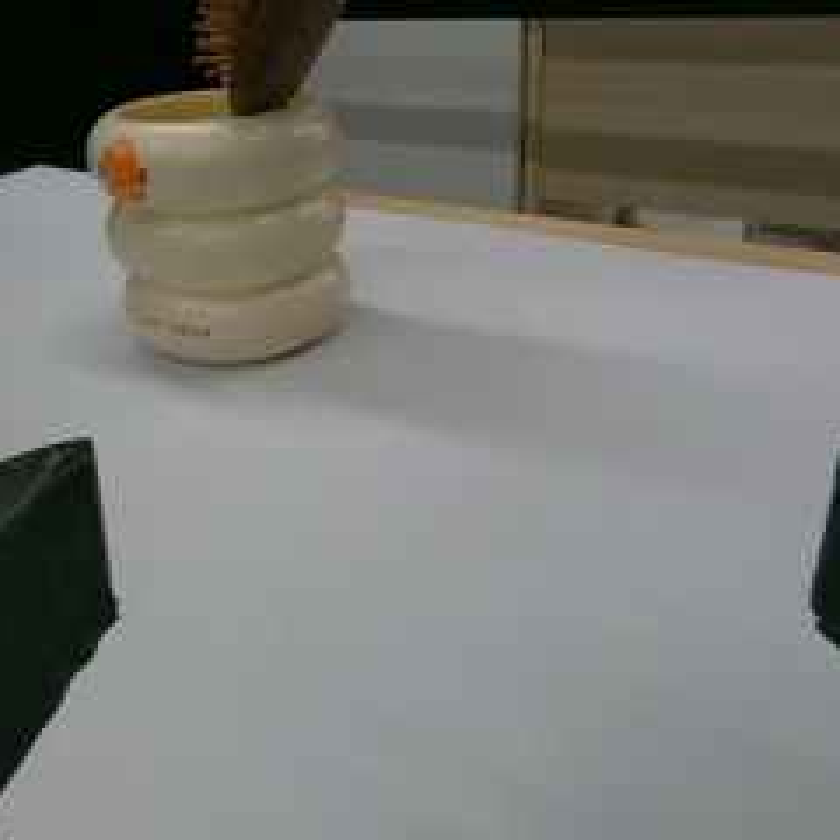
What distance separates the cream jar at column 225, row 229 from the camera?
Estimated at 293 mm.
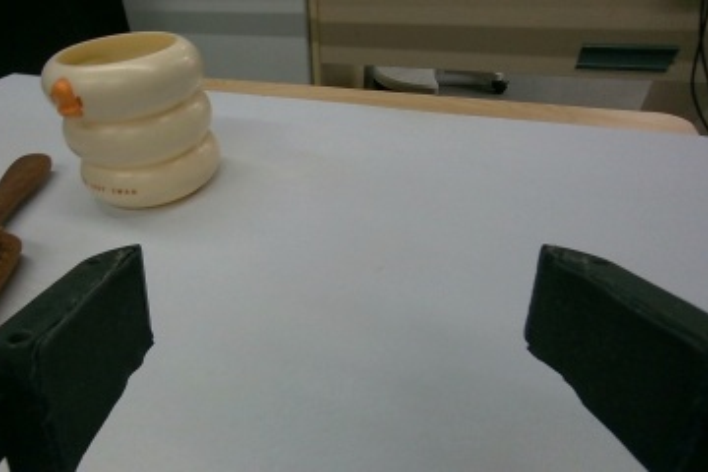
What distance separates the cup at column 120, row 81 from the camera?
Estimated at 247 mm.
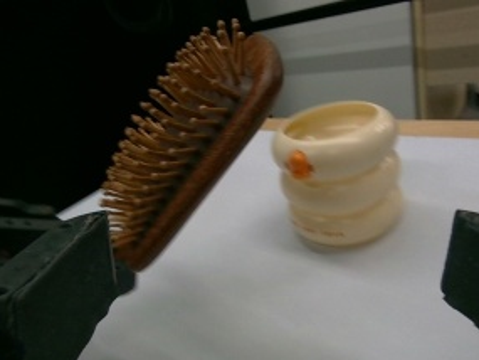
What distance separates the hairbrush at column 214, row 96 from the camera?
Estimated at 161 mm.
